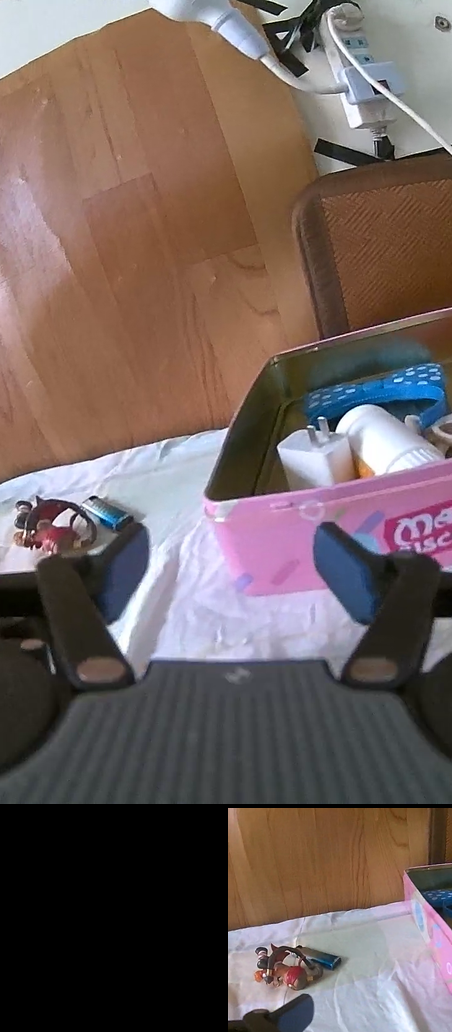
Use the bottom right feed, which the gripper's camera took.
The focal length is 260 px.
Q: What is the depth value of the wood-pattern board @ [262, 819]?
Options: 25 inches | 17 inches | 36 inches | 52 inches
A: 17 inches
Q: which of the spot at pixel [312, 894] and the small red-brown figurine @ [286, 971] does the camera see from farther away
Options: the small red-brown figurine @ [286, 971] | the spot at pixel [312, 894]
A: the spot at pixel [312, 894]
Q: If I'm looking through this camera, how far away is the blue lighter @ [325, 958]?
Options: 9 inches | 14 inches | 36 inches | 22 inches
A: 14 inches
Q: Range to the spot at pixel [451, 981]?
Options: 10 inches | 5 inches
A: 10 inches
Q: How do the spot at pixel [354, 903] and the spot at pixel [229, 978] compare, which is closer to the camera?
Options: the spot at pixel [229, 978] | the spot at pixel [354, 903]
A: the spot at pixel [229, 978]
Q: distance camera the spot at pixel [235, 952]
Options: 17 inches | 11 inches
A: 17 inches
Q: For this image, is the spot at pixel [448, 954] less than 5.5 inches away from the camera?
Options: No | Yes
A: No
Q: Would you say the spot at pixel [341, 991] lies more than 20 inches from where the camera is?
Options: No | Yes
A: No
